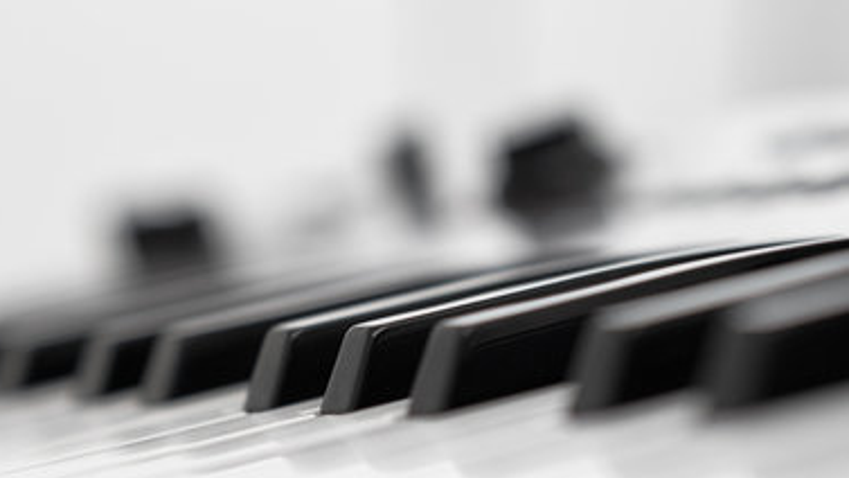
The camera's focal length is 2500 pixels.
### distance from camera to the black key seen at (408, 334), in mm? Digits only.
357

